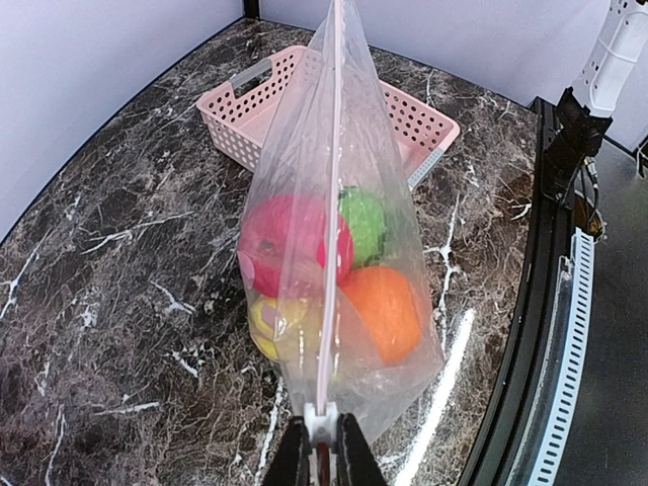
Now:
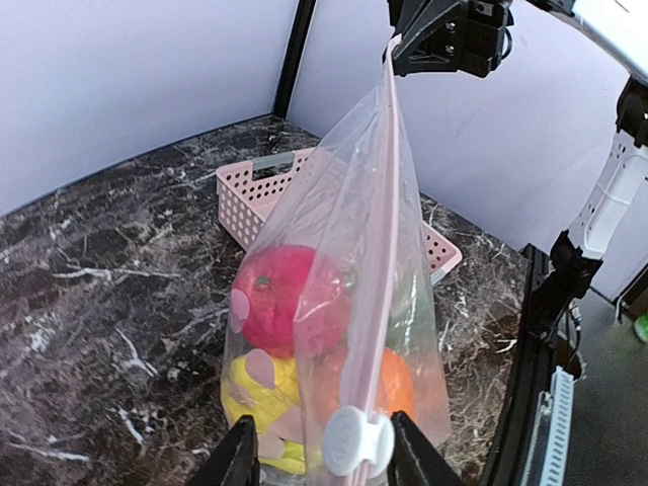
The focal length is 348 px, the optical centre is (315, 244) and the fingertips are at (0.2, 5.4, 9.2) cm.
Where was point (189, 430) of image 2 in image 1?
[234, 353]
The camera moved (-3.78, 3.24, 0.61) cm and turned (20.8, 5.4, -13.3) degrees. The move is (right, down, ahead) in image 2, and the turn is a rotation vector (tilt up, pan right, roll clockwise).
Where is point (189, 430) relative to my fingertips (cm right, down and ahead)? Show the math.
Same point in image 1: (234, 353)
Lens distortion: too large to triangulate
Estimated depth ≈ 27.3 cm
Right of the camera ≈ -11.5 cm
Down from the camera ≈ 17.0 cm
From the fingertips = (right, down, depth) − fingertips = (-11.5, 17.0, 27.3) − (0.2, 5.4, 9.2) = (-11.7, 11.6, 18.1) cm
If I closed now, would that point be between the fingertips? no
